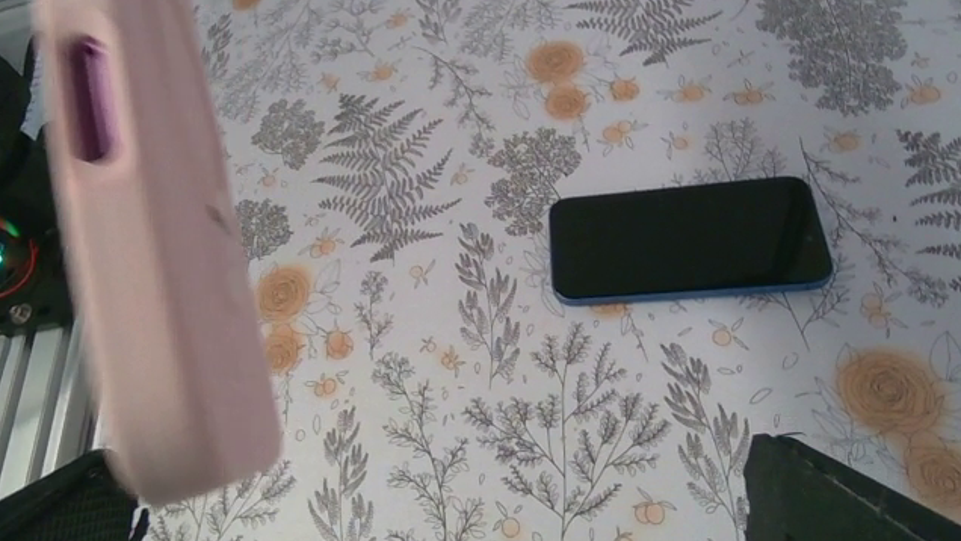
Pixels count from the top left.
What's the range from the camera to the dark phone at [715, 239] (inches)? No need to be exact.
about 14 inches

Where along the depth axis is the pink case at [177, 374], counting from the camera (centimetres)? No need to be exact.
about 8 centimetres

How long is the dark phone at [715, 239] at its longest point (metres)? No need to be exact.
about 0.15 metres

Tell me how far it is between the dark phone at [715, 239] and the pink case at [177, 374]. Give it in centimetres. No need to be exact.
about 34 centimetres

